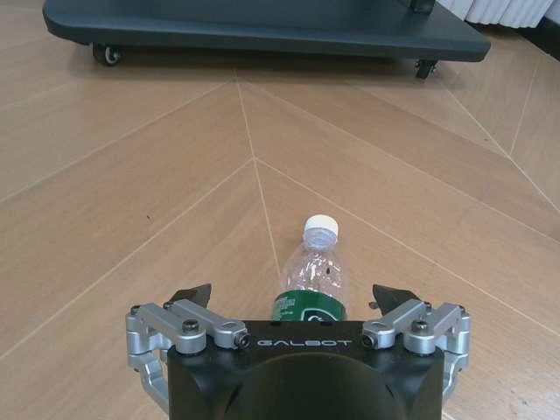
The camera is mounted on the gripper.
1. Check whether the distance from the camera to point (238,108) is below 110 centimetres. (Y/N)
Y
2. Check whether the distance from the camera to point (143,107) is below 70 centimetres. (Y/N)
Y
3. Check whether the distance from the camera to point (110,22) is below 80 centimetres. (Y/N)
Y
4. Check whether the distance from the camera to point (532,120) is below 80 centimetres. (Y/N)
Y
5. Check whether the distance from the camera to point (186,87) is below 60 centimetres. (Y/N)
Y
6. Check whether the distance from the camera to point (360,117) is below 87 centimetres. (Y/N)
Y
